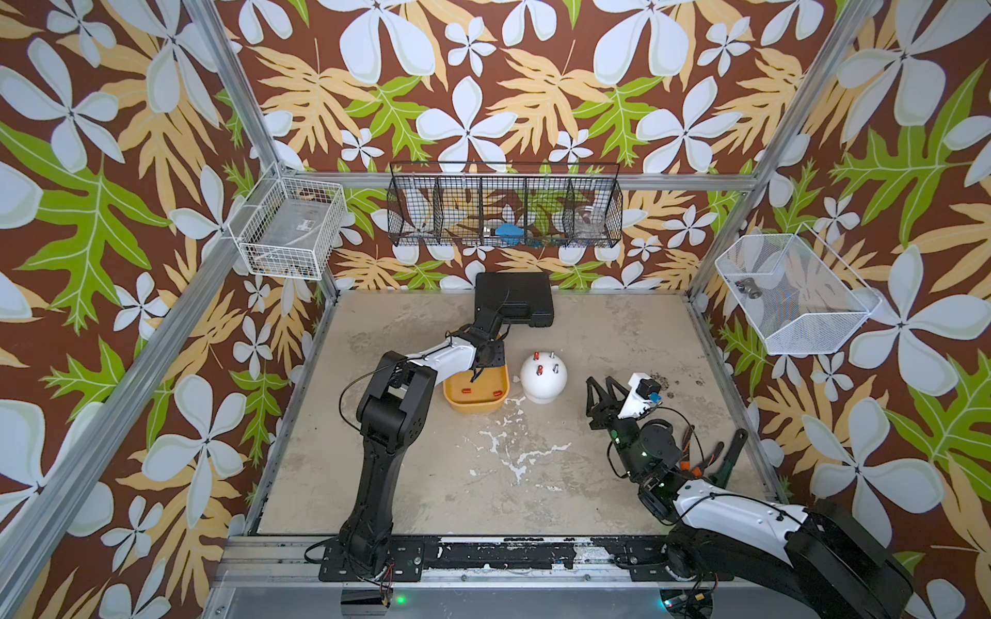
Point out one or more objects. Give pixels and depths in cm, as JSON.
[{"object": "white wire basket", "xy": [302, 237], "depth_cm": 83.6}, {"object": "black plastic tool case", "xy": [500, 296], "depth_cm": 115.8}, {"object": "black base rail", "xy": [406, 558], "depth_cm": 75.5}]
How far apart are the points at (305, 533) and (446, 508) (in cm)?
30.2
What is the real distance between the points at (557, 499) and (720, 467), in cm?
39.1
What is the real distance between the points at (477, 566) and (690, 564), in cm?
39.1
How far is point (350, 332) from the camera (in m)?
1.127
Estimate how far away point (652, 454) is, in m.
0.605
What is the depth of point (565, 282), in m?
1.242
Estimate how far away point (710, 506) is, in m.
0.563
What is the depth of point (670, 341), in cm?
111.9
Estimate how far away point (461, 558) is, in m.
0.764
